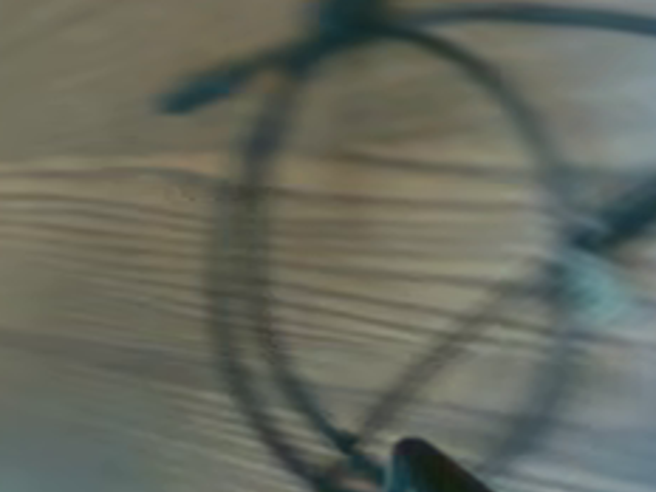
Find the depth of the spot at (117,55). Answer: It's about 13.5 inches away.
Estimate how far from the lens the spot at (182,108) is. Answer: It's about 12.8 inches away.
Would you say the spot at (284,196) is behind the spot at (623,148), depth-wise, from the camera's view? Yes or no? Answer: Yes
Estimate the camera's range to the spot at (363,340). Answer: Estimated at 11.3 inches.
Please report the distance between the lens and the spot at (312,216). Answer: The depth is 11.6 inches.
